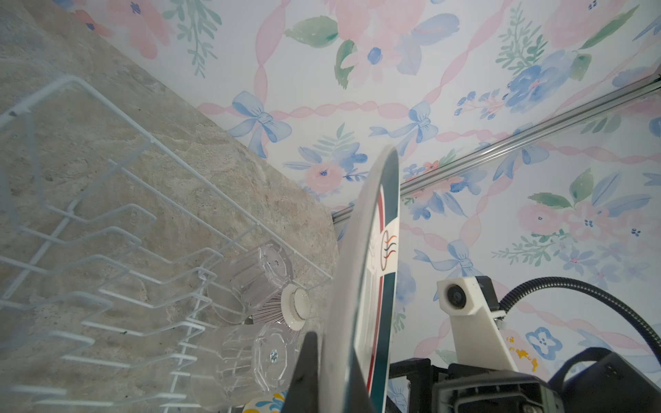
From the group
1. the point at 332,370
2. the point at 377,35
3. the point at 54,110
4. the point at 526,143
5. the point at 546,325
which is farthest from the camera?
the point at 526,143

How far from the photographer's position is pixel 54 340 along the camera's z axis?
7.76 inches

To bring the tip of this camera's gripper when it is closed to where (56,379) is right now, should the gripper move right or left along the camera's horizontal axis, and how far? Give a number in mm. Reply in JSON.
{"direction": "left", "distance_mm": 222}

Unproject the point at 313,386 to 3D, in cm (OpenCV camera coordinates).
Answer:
(-0.3, 4.6, 6.5)

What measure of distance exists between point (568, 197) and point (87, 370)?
3.215 ft

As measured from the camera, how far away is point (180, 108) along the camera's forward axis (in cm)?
40.7

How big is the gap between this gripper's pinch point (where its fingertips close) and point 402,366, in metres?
0.16

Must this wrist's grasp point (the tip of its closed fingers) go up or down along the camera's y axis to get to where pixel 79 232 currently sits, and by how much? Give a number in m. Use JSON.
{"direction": "up", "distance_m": 0.032}

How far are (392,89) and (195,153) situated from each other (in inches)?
16.62

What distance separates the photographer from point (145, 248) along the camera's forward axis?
0.28 metres

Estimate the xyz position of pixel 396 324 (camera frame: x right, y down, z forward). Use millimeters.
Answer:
(226, 331, 731)

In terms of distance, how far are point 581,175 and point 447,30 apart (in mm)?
550

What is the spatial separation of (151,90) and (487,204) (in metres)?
0.86

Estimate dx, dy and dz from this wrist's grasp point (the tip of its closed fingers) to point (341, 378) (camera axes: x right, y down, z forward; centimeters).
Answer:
(0.6, -0.6, -2.8)

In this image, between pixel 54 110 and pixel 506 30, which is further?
pixel 506 30

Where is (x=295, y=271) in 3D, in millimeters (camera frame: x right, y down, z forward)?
(-70, 132, 550)

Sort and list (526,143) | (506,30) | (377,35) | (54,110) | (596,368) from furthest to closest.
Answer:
(526,143), (506,30), (377,35), (54,110), (596,368)

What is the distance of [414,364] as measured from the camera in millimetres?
213

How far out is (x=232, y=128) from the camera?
51.4 centimetres

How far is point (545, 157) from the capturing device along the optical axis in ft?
2.22

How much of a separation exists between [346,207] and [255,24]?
63.6cm

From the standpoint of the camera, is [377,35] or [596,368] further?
[377,35]

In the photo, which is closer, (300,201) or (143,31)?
(143,31)

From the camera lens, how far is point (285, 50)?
405 millimetres

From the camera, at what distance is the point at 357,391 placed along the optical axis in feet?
0.21

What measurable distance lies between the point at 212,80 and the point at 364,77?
0.29 m

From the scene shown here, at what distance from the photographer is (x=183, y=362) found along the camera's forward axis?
275mm
